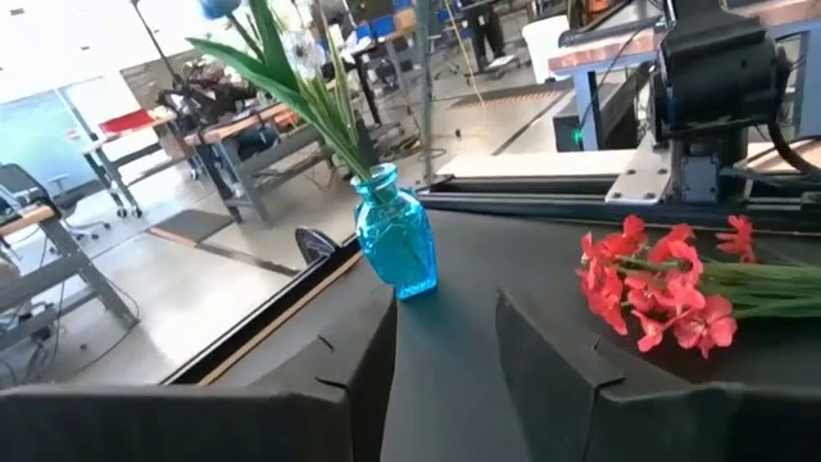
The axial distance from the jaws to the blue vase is 264 millimetres.
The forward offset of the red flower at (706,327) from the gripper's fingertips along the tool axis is 111 millimetres.
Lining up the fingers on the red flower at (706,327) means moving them 160 millimetres right and 77 millimetres down.
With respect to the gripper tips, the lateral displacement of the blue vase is 28 millimetres left.
